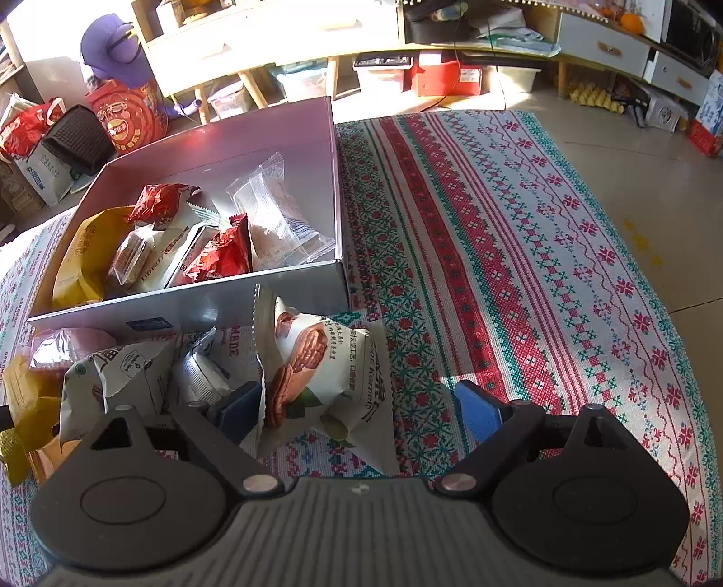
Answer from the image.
camera range to pixel (584, 314): 0.173 meters
sensor-to-pixel (421, 121) distance: 0.294 meters
pixel (255, 212) → pixel (410, 205) length: 0.108 meters
camera range to pixel (521, 539): 0.038 meters
pixel (584, 314) ↔ pixel (154, 294) distance: 0.247 meters
camera-to-pixel (114, 156) distance: 1.001 meters
